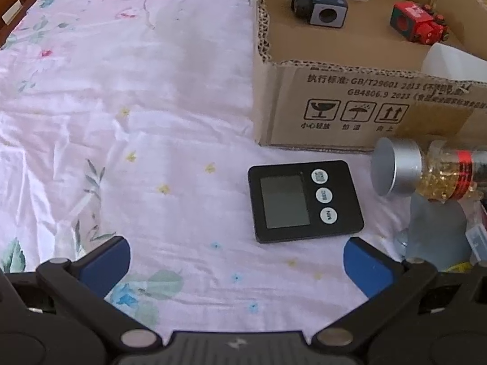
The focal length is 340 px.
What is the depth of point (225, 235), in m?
0.194
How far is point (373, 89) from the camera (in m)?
0.177
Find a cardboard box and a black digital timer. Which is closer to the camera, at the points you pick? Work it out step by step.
Cardboard box: pixel (349, 87), depth ≈ 17.7 cm
Black digital timer: pixel (297, 200), depth ≈ 20.0 cm
Compare the depths: 17.7 < 20.0
Answer: cardboard box
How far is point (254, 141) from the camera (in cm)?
23.0
